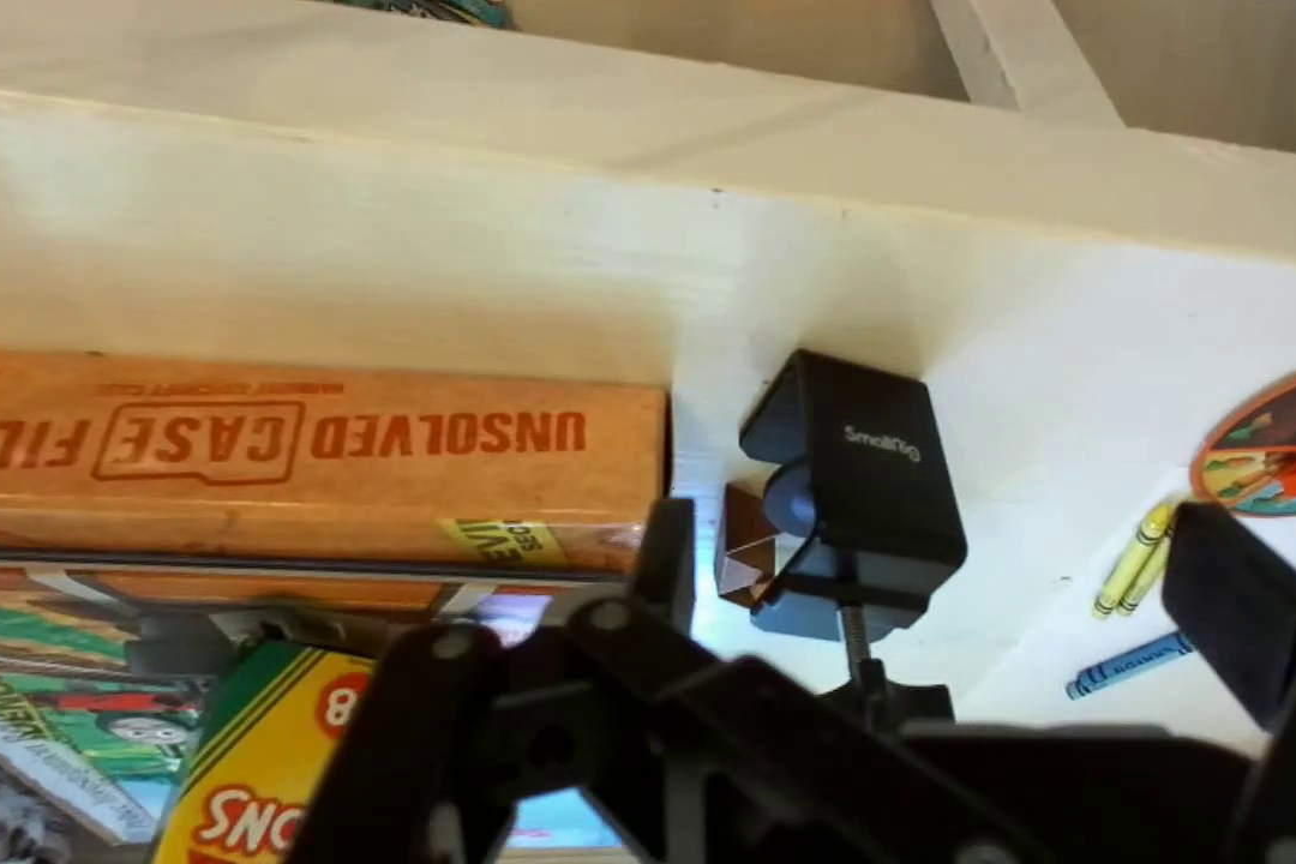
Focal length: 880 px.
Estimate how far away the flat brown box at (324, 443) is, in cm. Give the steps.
True span ≈ 5.6 cm
Edge pixels: (320, 557), (328, 369)
Span in pixels = sqrt((328 - 320)^2 + (557 - 369)^2) = 188 px
Distance = focal length * true span / span in pixels = 880 * 5.6 / 188 = 26.2 cm
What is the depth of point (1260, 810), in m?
0.07
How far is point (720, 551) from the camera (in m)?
0.33
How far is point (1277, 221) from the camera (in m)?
0.28
